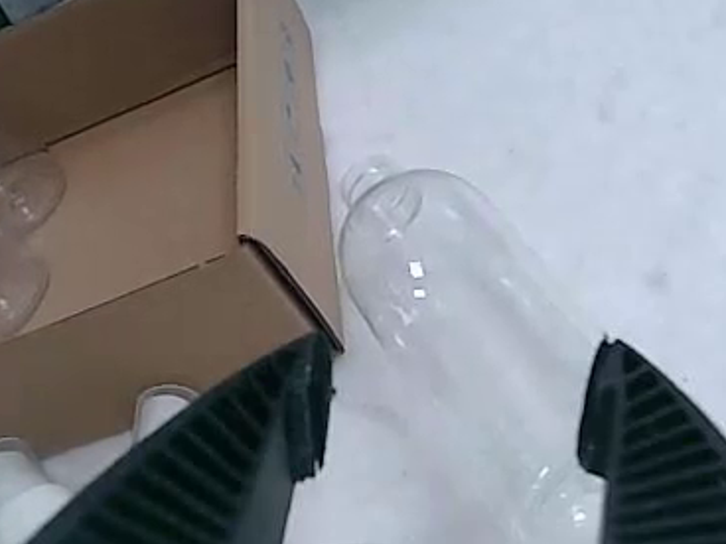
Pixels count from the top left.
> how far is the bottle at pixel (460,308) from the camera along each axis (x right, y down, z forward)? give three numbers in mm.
[21, 13, 243]
